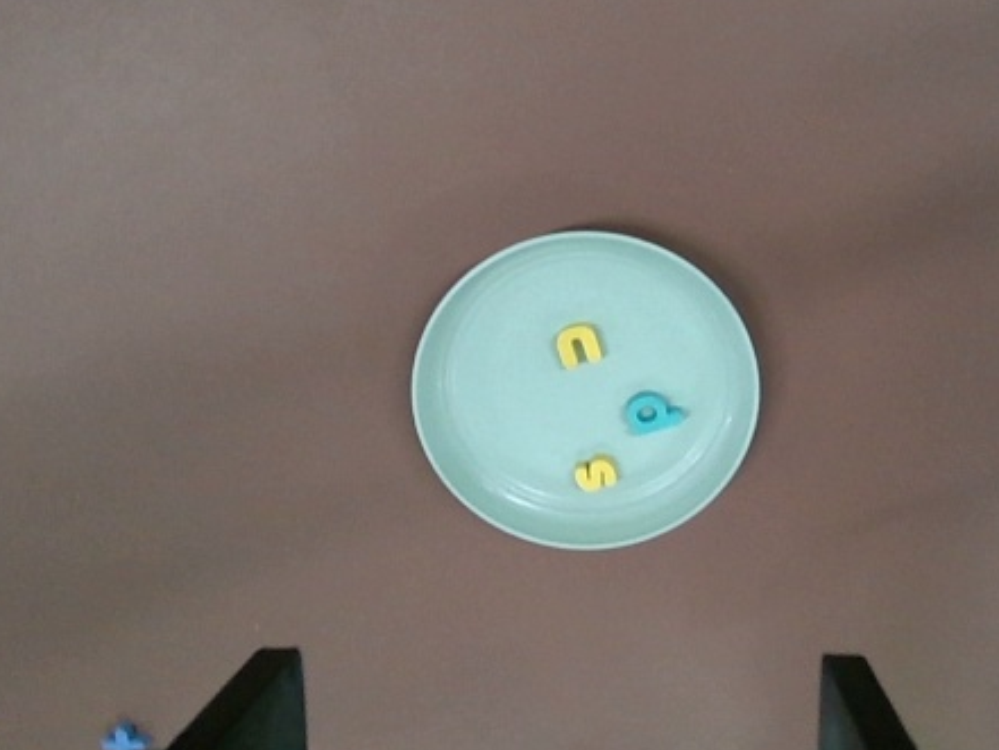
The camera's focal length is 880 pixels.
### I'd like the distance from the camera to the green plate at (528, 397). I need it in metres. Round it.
About 0.52 metres

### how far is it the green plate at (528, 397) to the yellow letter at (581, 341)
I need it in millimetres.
About 48 millimetres

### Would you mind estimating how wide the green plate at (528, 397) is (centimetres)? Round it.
About 20 centimetres

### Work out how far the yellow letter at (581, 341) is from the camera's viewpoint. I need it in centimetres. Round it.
About 51 centimetres

